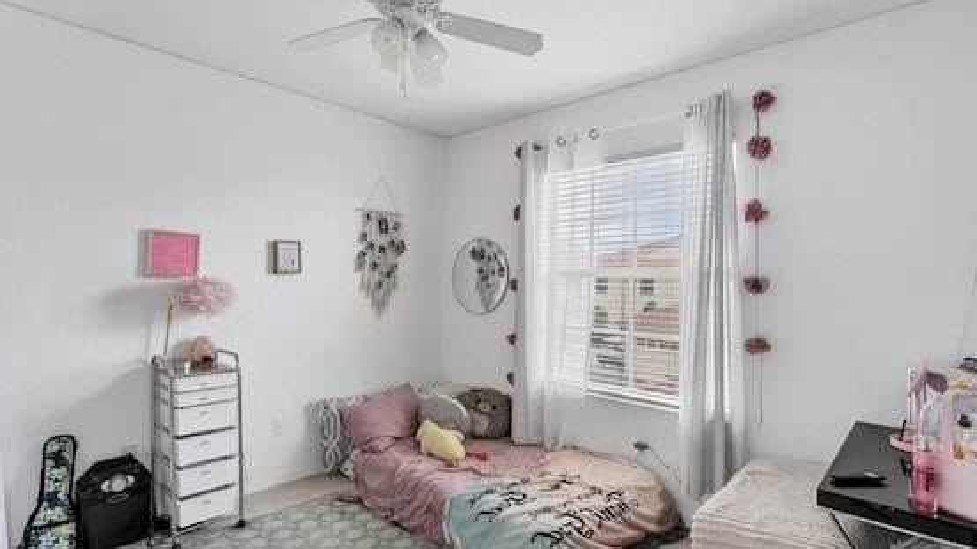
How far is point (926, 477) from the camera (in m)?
1.366
